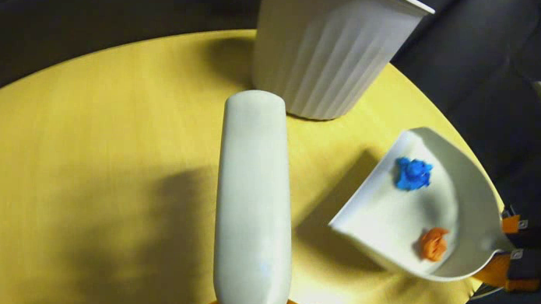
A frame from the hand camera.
**Question:** Give the 3D distance separating the white-backed small broom at 252,214 and point 249,99.
**Answer:** roughly 0.071 metres

**Question:** Checking: how far is point 254,293 from point 147,214?
**Answer:** roughly 0.160 metres

**Question:** Find the depth of the white-backed small broom at 252,214.
**Answer:** roughly 0.097 metres

**Question:** How far do you reckon point 356,181 is from point 47,176?
**Answer:** roughly 0.359 metres

**Question:** Is the camera more than 0.1 metres away from point 356,181?
**Answer:** yes

**Question:** Can you tell if point 249,99 is more than 0.056 metres away from the camera?
**Answer:** yes

